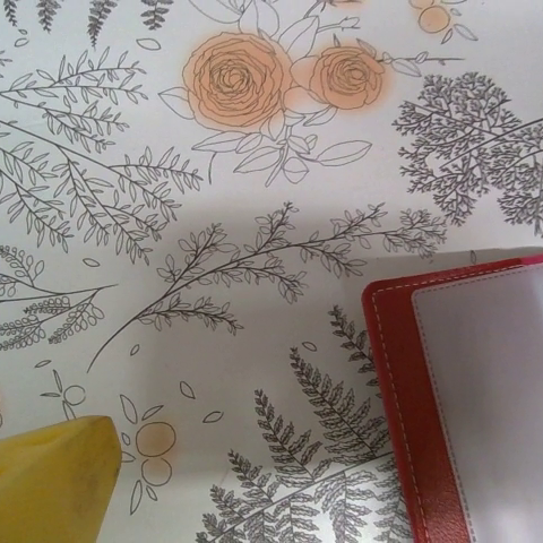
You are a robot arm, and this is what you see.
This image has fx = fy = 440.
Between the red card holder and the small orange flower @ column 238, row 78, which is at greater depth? The small orange flower is deeper.
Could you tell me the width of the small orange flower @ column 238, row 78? I'd put it at 3.9cm.
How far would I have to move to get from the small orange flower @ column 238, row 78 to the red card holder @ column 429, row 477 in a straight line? The distance is about 15.2cm.
